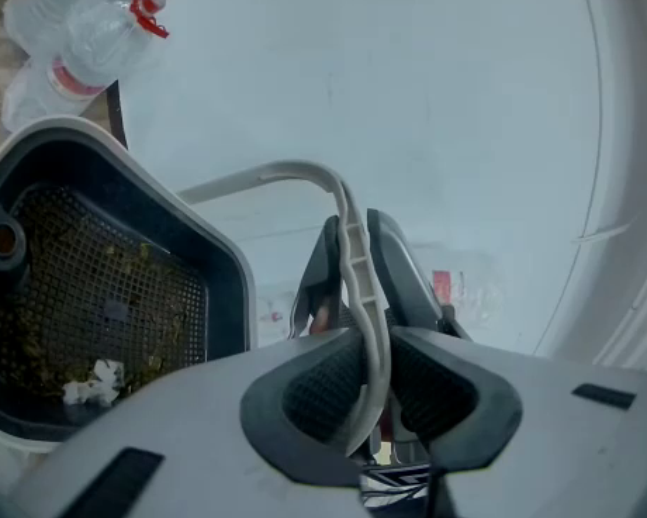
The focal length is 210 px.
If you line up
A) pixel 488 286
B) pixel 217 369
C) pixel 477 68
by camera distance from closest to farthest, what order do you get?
pixel 217 369
pixel 477 68
pixel 488 286

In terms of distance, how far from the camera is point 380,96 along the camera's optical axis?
0.47 m

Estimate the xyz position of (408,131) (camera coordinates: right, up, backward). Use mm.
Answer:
(233, 363, -502)

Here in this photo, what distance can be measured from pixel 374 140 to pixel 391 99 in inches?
5.10

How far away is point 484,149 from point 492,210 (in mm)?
214

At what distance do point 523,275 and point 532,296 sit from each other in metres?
0.11

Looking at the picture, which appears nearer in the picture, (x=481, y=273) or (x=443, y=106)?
(x=443, y=106)

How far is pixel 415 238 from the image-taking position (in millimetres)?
644

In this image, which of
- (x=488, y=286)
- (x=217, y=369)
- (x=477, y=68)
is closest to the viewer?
(x=217, y=369)

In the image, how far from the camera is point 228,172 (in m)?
0.64

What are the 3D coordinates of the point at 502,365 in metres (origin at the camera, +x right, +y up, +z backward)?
(0.062, -0.042, -0.057)

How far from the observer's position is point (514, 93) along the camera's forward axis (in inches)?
14.71

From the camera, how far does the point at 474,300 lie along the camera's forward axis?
597mm

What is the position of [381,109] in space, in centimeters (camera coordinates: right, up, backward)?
(14.9, 41.8, -48.6)

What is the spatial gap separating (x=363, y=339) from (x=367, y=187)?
0.56 meters

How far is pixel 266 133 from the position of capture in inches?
22.17

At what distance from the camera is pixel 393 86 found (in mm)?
451

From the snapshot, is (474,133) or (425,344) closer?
(425,344)

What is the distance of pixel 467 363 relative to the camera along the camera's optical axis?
0.06m

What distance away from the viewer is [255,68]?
18.57 inches

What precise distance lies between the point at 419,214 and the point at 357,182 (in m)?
0.22

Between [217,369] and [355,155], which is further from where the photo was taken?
[355,155]

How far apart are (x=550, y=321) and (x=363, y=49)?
129.1 centimetres
